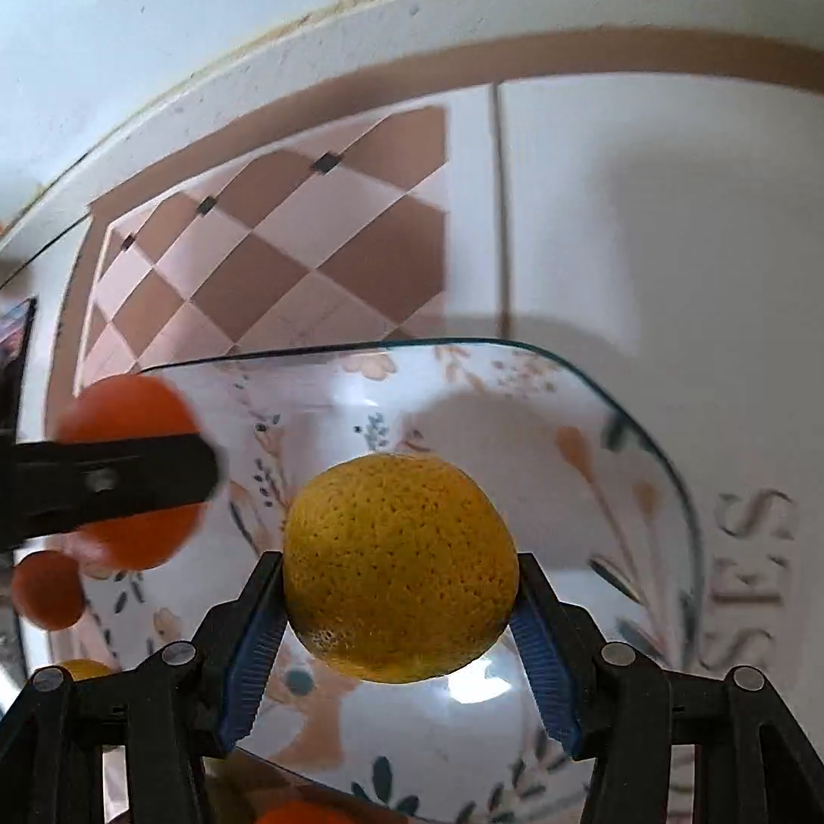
The real width of the yellow-orange citrus fruit is roughly 4.9cm.
